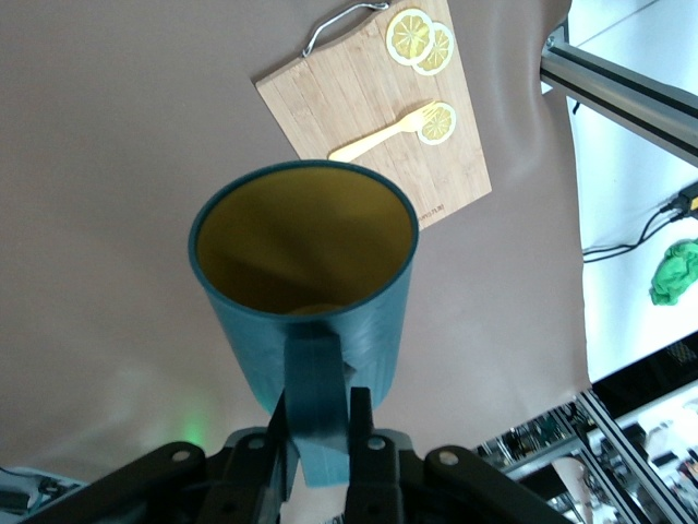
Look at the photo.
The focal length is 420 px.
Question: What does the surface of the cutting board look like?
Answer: It has a light wood grain with a small dark marking near one edge.

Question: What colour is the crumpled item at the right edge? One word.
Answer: Green

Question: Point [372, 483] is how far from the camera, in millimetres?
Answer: 95 mm.

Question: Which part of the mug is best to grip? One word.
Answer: Handle

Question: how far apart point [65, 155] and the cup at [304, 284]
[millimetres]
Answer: 421 mm.

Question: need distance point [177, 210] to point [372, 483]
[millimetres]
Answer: 544 mm.

